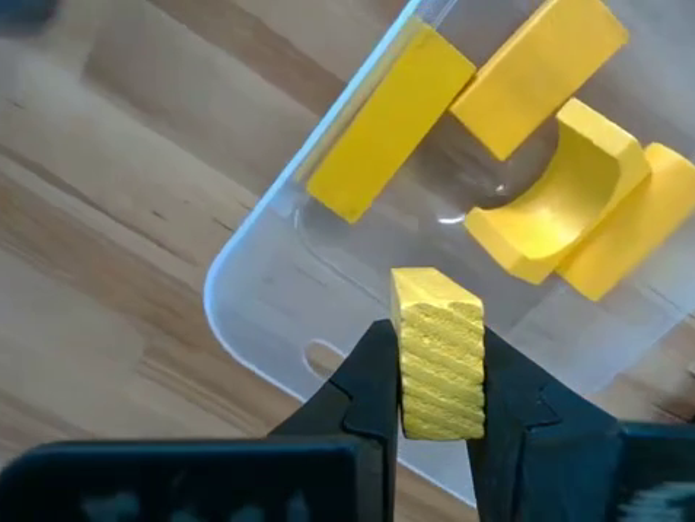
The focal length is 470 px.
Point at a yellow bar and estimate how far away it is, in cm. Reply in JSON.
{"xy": [392, 121], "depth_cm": 17.3}
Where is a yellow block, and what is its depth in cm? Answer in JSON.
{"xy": [439, 355], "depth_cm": 8.2}
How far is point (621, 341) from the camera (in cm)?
23.7
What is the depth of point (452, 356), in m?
0.082
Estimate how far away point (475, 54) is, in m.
0.184
